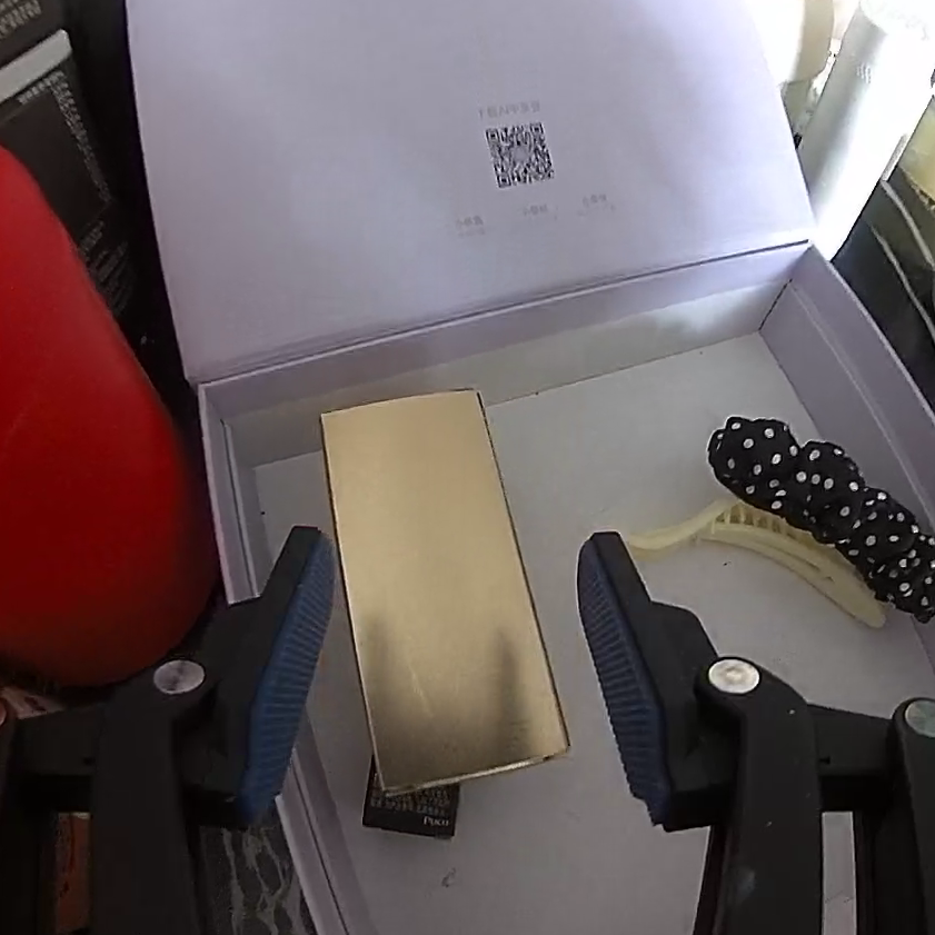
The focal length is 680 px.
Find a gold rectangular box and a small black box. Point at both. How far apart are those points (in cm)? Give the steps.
Gold rectangular box: pixel (441, 585), depth ≈ 15.7 cm
Small black box: pixel (414, 813), depth ≈ 15.8 cm
Difference in the image plane ≈ 7.0 cm
Depth difference = 15.8 - 15.7 = 0.1 cm
Straight-line distance = √(difference in the image plane² + depth difference²) = √(7.0² + 0.1²) = 7.0 cm
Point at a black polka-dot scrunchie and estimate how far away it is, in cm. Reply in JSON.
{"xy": [842, 507], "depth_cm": 18.4}
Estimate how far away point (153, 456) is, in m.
0.163
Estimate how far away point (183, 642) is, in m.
0.201
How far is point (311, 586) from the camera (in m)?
0.104
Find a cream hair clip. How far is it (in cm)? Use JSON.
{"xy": [768, 541], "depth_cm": 20.7}
